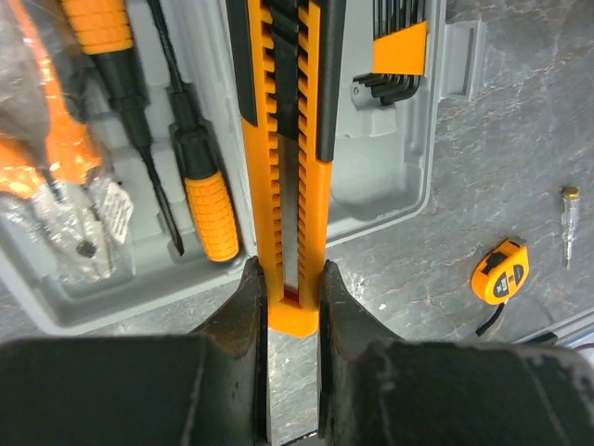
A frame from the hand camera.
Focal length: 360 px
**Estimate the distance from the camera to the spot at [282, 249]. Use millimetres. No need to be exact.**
128mm

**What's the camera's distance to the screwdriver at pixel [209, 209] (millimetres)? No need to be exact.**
193mm

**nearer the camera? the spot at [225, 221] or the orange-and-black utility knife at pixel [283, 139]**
the orange-and-black utility knife at pixel [283, 139]

